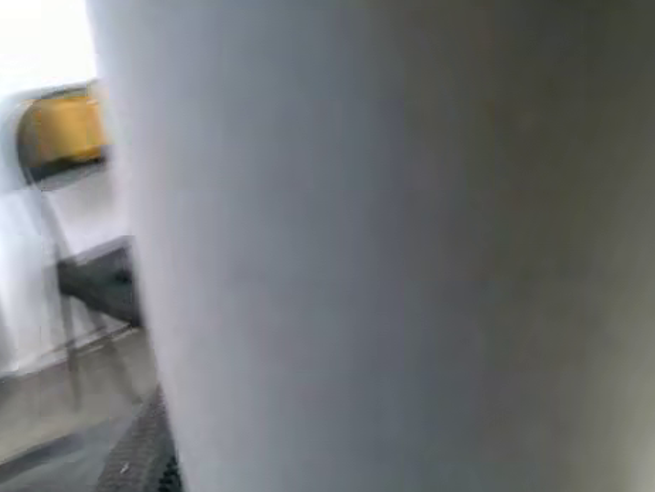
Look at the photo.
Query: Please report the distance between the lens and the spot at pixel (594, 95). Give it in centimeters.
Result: 5.3
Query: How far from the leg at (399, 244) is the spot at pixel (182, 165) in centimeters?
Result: 2.3
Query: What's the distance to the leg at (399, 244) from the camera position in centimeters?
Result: 5.4
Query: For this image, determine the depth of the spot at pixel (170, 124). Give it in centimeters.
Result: 5.6
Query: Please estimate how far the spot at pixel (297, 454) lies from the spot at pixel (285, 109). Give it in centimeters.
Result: 3.5
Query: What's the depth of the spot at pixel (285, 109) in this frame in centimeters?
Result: 5.3
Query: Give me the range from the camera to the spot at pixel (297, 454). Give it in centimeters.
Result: 6.0
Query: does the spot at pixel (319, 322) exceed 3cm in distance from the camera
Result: Yes.
